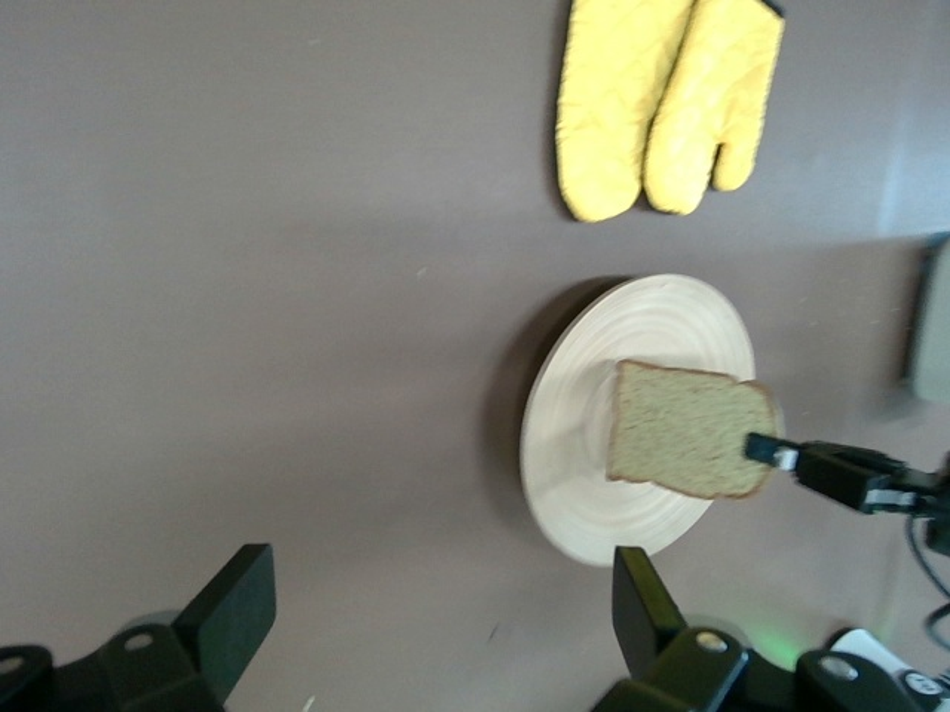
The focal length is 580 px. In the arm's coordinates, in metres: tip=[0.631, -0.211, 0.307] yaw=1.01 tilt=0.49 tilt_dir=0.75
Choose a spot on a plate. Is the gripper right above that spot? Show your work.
Plate: pixel (572, 429)
Where the gripper would land: (279, 373)
Offset right in the image ≈ 0.262 m
Offset up in the image ≈ -0.087 m
Image right, in the arm's axes = (cos(yaw), sin(yaw)) = (cos(1.01), sin(1.01)) = (0.532, 0.847)
Image up, in the arm's axes = (-sin(yaw), cos(yaw)) = (-0.847, 0.532)
Move = offset right × image right + offset up × image up = 0.262 × (0.532, 0.847) + (-0.087) × (-0.847, 0.532) = (0.213, 0.176) m
Target = tip + move = (0.631, -0.211) + (0.213, 0.176) = (0.844, -0.035) m
Length of the move = √(0.213² + 0.176²) = 0.276 m
Lined up (within 0.02 m)? 0.276 ≥ 0.02, so no
